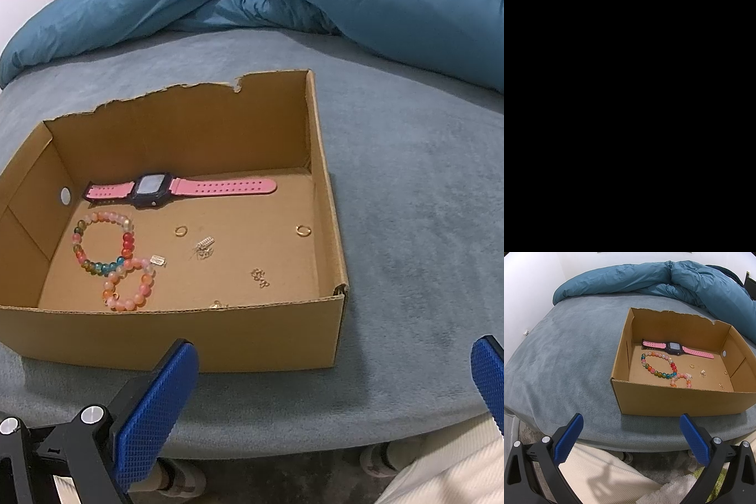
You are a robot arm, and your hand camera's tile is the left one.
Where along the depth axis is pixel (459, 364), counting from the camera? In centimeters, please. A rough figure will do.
20 centimeters from the camera.
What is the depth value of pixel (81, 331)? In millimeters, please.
Estimated at 179 millimeters.
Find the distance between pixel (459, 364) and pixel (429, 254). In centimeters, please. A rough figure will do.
They're about 10 centimeters apart.
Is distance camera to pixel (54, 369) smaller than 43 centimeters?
yes
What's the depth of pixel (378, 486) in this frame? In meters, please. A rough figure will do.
About 0.55 meters.
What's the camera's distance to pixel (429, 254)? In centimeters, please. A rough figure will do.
26 centimeters or so.
